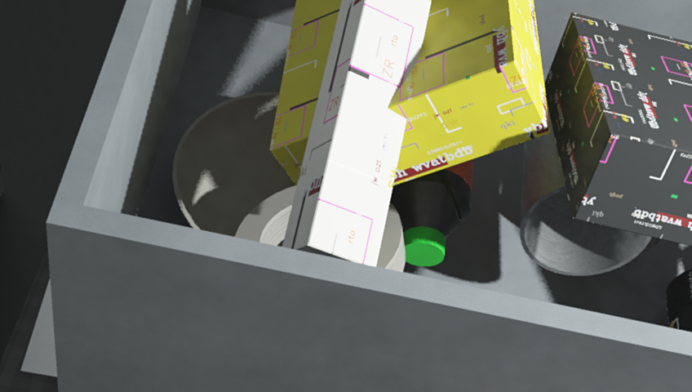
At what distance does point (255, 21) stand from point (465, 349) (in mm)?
450

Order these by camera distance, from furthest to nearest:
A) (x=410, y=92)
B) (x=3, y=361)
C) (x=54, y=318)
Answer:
(x=3, y=361), (x=410, y=92), (x=54, y=318)

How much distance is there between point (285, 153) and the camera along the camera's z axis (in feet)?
2.026

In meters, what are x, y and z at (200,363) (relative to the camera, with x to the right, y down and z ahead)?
(-0.083, 0.095, 0.570)

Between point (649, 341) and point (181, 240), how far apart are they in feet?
0.778

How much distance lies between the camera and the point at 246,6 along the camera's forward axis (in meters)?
0.872

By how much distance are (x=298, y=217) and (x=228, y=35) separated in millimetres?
337

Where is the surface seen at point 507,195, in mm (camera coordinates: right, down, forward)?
(133, 0, 823)

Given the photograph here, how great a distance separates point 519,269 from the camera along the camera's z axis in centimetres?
78.2

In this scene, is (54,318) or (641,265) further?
(641,265)

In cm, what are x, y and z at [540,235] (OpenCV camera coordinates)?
(13.9, 2.8, 71.4)

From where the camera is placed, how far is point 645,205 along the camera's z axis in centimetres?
58.1

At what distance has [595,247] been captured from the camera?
2.343 ft

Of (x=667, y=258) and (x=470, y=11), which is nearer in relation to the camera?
(x=470, y=11)

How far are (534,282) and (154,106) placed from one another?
12.52 inches

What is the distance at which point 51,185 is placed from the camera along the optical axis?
5.247ft

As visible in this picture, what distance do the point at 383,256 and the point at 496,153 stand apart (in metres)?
0.247

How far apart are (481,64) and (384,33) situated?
64 mm

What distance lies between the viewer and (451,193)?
2.242 feet

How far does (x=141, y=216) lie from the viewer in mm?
741

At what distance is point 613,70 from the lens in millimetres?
632

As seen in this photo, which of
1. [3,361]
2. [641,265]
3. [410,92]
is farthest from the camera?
[641,265]
